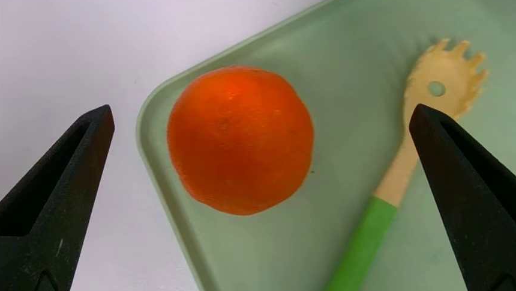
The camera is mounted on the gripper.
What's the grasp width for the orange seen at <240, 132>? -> roughly 65 mm
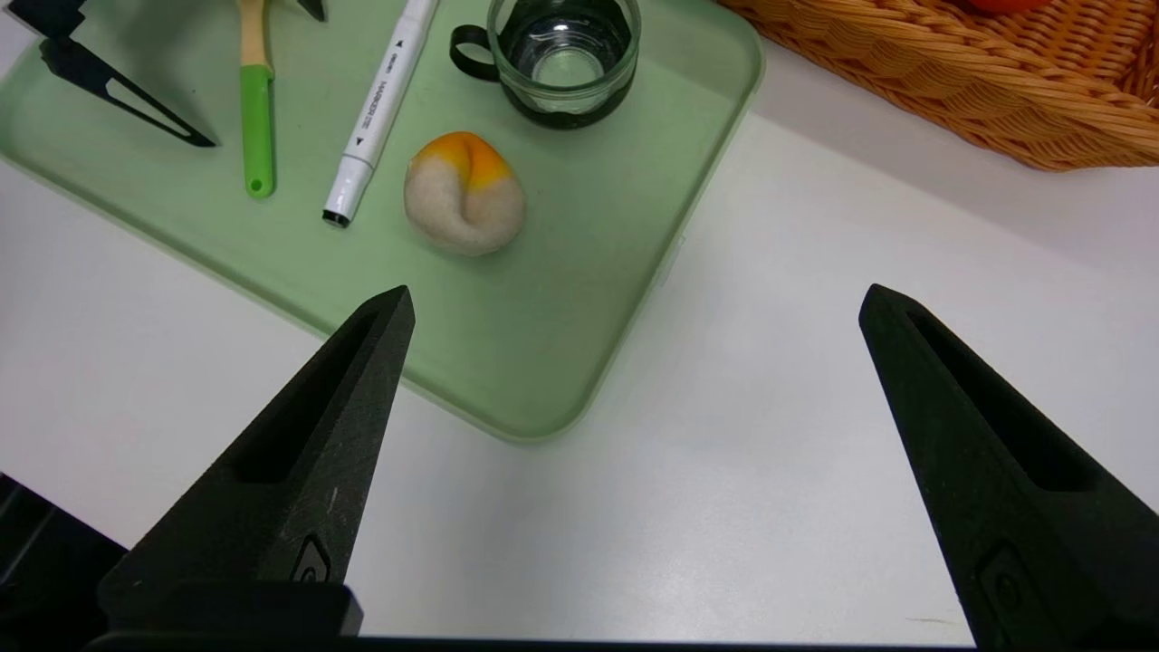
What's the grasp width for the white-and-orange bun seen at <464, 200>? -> roughly 61 mm
